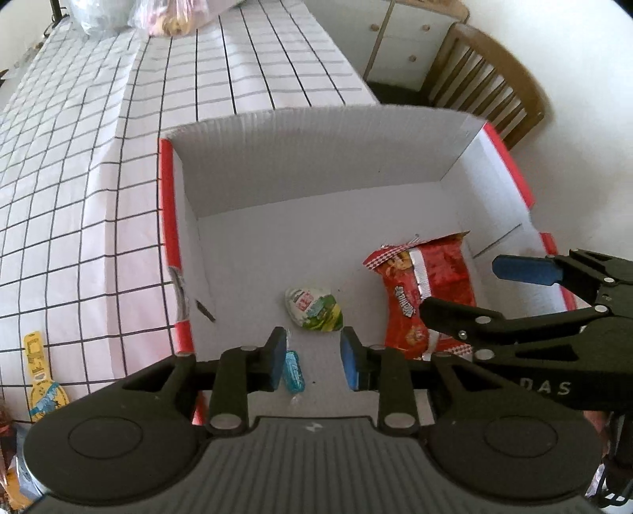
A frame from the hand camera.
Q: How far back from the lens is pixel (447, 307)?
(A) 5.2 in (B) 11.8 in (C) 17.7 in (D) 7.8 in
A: (A)
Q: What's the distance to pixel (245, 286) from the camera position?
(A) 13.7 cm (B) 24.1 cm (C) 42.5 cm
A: (B)
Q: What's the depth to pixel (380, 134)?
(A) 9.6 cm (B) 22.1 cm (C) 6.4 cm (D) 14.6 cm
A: (B)
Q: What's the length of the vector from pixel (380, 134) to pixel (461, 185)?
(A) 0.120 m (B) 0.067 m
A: (A)
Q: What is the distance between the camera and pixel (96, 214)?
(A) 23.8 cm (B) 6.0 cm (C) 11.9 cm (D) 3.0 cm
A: (A)
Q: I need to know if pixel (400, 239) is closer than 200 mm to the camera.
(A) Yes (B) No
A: (B)
